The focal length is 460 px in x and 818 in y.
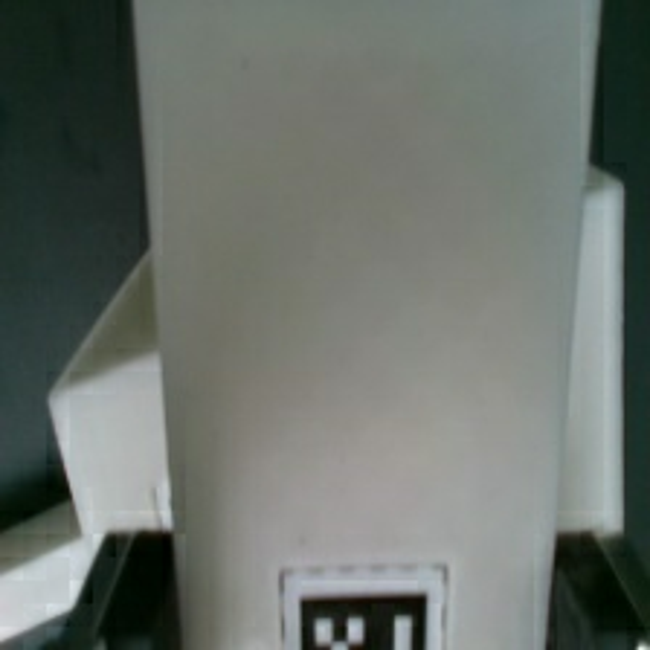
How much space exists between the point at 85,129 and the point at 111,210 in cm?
2.4

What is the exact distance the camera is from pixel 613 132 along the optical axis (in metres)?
0.224

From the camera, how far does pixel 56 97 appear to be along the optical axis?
21.5 cm

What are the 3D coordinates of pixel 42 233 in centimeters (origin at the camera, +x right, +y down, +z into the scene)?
(-14.2, -2.4, 22.7)

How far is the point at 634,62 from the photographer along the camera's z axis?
21.8cm

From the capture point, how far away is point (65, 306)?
0.234m

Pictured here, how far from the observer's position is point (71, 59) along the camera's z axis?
212 millimetres

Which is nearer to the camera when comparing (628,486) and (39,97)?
(39,97)

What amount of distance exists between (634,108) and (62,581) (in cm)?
31.3

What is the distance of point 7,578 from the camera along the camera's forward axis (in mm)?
234

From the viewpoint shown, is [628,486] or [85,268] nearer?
[85,268]

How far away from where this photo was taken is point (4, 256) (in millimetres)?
228

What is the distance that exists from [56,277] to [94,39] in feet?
0.230

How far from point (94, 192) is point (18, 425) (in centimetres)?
8.7

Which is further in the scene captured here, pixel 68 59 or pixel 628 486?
pixel 628 486

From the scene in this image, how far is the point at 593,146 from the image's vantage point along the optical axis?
0.225 m

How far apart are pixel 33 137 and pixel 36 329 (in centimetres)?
5.5

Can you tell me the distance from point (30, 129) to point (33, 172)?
0.012m

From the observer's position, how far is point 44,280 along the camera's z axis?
0.231m

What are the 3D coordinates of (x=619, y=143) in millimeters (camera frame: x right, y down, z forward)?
(142, -49, 225)

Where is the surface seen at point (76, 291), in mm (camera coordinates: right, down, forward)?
(-128, -8, 233)
